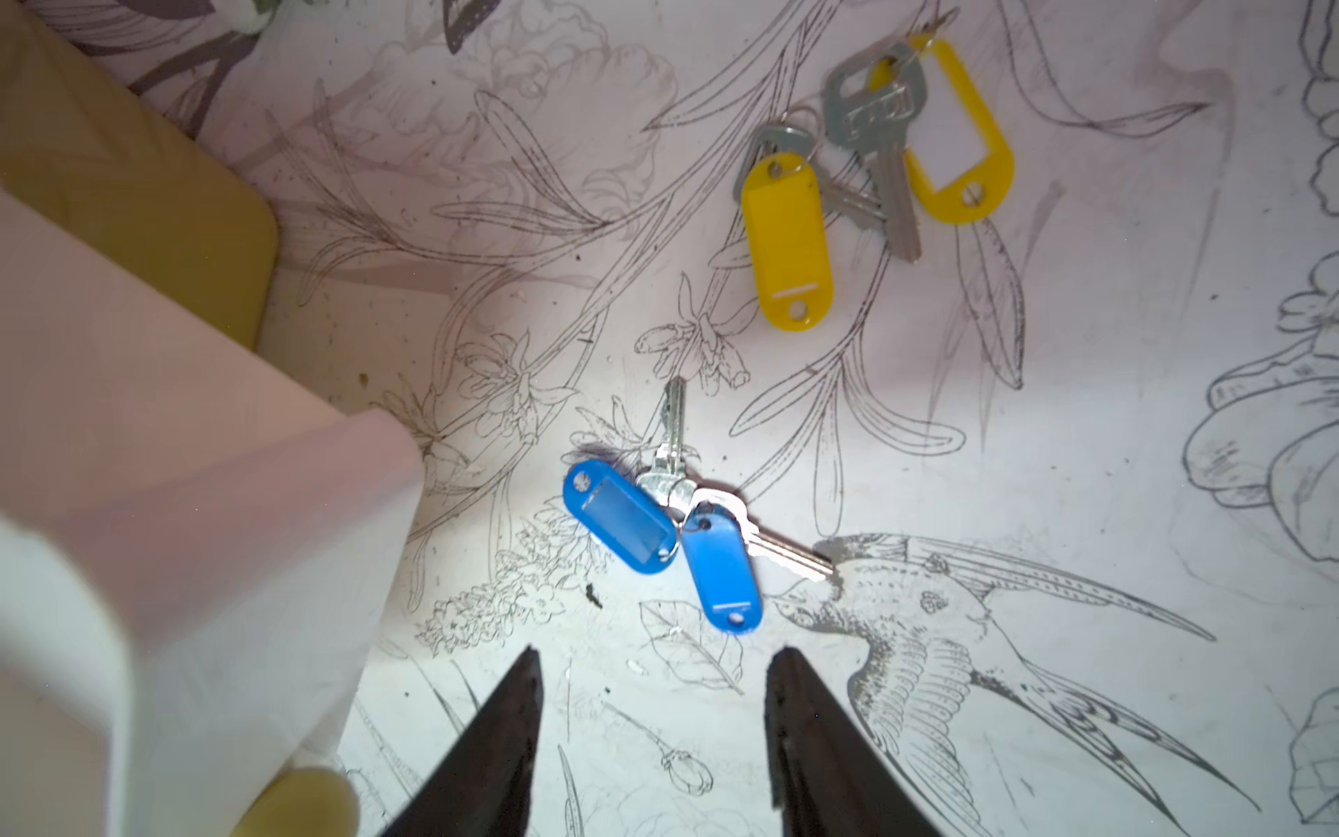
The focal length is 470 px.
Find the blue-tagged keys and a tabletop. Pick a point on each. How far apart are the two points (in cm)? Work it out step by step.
Blue-tagged keys: at (655, 532), depth ≈ 17.3 cm
Tabletop: at (1086, 448), depth ≈ 13.5 cm
Gap in the image plane ≈ 12.8 cm
Depth gap = 17.3 - 13.5 = 3.8 cm
Distance = √(gap in the image plane² + depth gap²) = √(12.8² + 3.8²) = 13.4 cm
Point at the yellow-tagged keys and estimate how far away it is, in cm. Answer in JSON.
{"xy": [787, 231], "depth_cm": 14.1}
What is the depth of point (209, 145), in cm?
20.3
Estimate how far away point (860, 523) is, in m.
0.158
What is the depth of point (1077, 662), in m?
0.148
